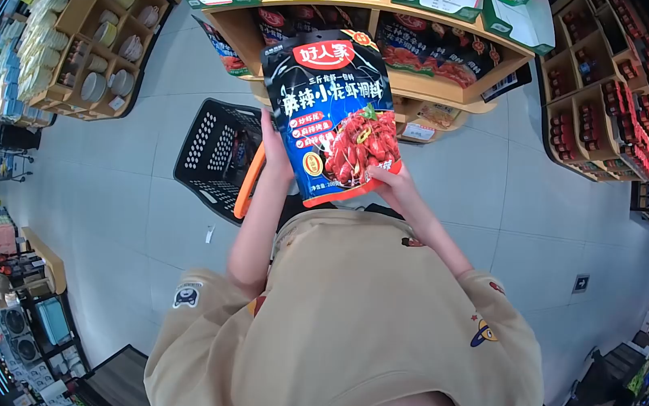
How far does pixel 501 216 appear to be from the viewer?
4.526 ft

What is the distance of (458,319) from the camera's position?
0.667 feet

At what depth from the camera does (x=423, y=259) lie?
31.5cm

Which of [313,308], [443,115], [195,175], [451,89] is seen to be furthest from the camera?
[195,175]

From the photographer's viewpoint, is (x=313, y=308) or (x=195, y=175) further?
(x=195, y=175)

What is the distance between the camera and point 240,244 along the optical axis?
14.63 inches

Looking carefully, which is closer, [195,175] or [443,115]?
[443,115]

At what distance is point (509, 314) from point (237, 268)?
388 mm

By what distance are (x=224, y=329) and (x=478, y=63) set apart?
784 millimetres

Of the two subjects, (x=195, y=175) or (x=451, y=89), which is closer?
(x=451, y=89)

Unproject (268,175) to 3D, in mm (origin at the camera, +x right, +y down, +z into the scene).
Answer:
(-86, -43, 376)

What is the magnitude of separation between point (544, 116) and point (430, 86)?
4.924 feet

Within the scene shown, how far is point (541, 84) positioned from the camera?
4.015 feet

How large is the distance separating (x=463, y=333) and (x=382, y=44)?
740 mm

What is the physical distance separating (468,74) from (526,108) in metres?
1.332

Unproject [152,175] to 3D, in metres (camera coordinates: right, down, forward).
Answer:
(-1.310, -0.198, 1.546)

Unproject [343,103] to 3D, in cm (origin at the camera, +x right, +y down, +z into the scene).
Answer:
(2.5, -13.5, 31.7)

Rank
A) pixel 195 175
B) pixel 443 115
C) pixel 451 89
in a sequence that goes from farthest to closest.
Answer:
pixel 195 175 > pixel 443 115 > pixel 451 89

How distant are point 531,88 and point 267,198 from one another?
207.9cm

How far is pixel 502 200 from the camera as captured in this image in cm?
137.8

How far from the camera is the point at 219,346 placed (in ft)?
0.574

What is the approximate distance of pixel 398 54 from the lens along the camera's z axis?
1.996 ft

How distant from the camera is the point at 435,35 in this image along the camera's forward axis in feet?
1.585
